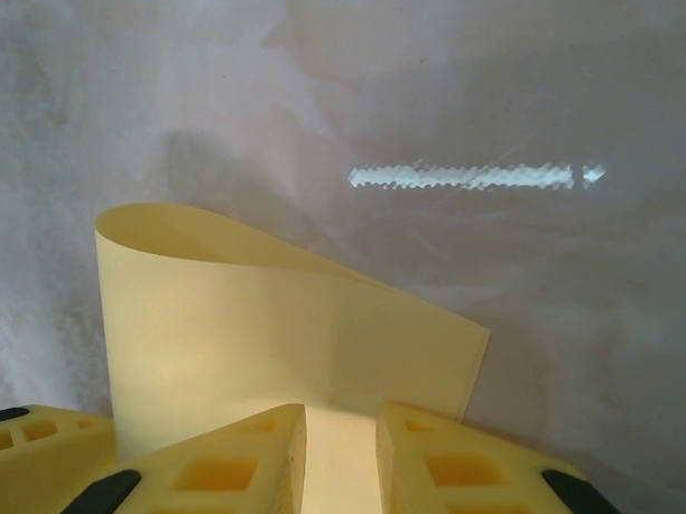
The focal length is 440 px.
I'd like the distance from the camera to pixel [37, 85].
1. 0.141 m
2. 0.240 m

1. 0.141 m

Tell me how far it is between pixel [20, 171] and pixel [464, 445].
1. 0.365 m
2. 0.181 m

2. 0.181 m

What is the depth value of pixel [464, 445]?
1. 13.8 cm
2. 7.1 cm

2. 7.1 cm

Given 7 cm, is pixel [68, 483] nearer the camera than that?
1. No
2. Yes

1. No

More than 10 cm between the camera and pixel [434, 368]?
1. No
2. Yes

1. No

